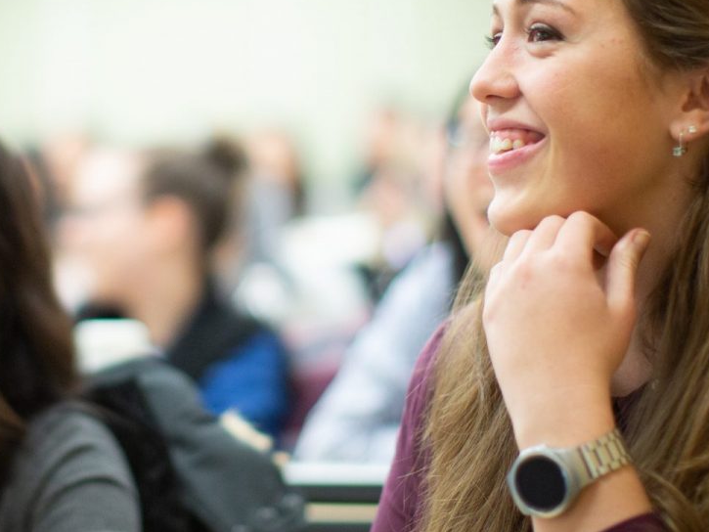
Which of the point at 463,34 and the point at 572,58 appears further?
the point at 463,34

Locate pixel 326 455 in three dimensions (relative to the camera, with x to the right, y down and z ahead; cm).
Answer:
(-6, 37, 328)

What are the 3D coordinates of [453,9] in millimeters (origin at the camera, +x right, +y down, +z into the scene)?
(517, -1358, 8895)

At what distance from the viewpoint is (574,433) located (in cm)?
126

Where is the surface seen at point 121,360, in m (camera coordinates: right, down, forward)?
(-0.29, 0.12, 2.09)

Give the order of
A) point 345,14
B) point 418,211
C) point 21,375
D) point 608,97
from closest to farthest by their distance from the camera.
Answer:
point 608,97 < point 21,375 < point 418,211 < point 345,14

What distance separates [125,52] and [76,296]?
14.3 feet

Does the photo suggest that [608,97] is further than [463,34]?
No

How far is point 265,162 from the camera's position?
27.2 ft

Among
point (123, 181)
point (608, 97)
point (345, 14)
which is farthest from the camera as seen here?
point (345, 14)

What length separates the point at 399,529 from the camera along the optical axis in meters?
1.53

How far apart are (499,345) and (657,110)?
0.78 ft

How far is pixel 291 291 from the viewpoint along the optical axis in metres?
5.80

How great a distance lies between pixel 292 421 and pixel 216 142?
0.88 m

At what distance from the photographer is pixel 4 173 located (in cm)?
209

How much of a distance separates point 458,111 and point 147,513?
4.60 ft

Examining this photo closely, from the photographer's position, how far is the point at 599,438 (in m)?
1.26

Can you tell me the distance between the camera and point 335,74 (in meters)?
9.20

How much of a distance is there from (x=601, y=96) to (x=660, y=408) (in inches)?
9.9

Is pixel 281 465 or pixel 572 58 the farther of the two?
pixel 281 465

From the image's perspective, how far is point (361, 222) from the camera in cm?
795

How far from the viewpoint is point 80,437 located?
1934 millimetres

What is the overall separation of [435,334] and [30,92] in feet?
28.8
